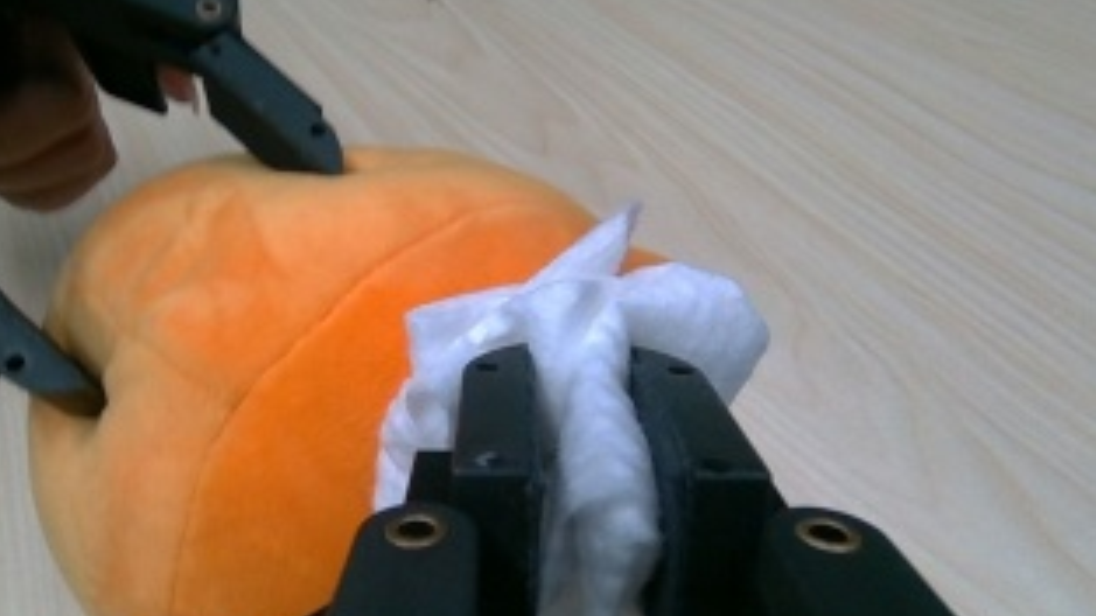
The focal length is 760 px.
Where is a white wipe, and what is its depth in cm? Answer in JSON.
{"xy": [586, 309], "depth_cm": 10.1}
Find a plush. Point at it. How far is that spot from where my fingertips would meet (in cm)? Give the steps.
Where the fingertips would meet: pixel (560, 397), depth ≈ 11.2 cm
Plush: pixel (246, 281), depth ≈ 12.9 cm
Ahead = object depth - fingertip depth = 12.9 - 11.2 = 1.7 cm
Right of the fingertips ≈ -5.2 cm
Down from the fingertips ≈ -1.9 cm
Straight-line distance = √(ahead² + right² + down²) = √(1.7² + (-5.2)² + (-1.9)²) = 5.8 cm
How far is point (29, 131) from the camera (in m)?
0.191
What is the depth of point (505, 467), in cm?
7.1
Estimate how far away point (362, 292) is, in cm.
13.0
